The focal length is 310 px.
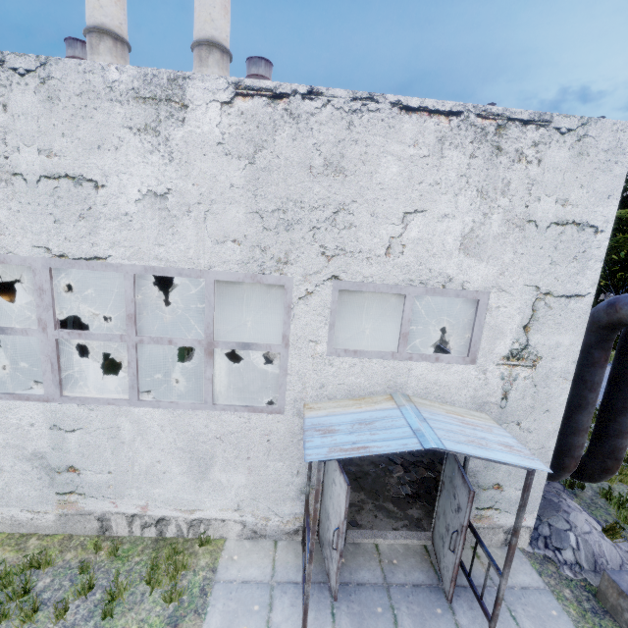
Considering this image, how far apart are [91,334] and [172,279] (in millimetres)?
10446

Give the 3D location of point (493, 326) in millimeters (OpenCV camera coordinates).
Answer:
(3123, 214, 5477)

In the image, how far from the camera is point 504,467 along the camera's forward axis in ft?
19.9

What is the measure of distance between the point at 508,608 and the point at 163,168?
359 inches

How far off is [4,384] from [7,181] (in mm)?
10166

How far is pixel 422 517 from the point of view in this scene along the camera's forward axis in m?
6.91

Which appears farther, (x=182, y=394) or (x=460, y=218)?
(x=182, y=394)

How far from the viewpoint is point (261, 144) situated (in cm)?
473

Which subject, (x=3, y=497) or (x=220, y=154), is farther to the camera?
(x=3, y=497)

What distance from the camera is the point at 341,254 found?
5.12 meters

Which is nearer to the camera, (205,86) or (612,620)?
(205,86)

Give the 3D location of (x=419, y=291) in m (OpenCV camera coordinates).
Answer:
(1.79, -0.38, 5.34)

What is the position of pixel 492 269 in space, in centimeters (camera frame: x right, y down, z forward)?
(299, -75, 527)

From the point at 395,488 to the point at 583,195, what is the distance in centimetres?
712

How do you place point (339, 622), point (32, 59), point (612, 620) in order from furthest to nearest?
point (612, 620), point (339, 622), point (32, 59)

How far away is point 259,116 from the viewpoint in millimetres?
4652

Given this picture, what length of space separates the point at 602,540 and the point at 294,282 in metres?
8.25

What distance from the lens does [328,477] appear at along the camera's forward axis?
5.67 metres

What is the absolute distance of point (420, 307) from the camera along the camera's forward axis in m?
24.1

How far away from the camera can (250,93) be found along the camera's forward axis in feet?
15.0

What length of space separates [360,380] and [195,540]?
4488 mm

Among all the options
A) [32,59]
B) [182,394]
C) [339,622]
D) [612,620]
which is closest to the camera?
[32,59]

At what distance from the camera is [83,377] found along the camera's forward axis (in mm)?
10594
